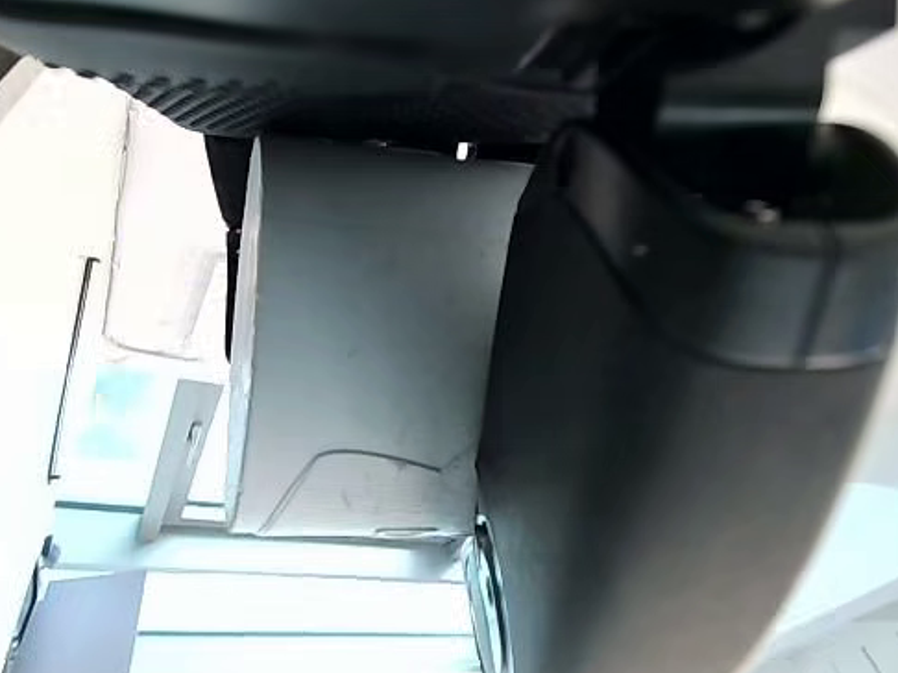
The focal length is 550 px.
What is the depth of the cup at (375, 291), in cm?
8.5
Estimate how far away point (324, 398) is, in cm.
8.0
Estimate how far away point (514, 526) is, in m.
0.07
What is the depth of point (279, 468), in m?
0.08
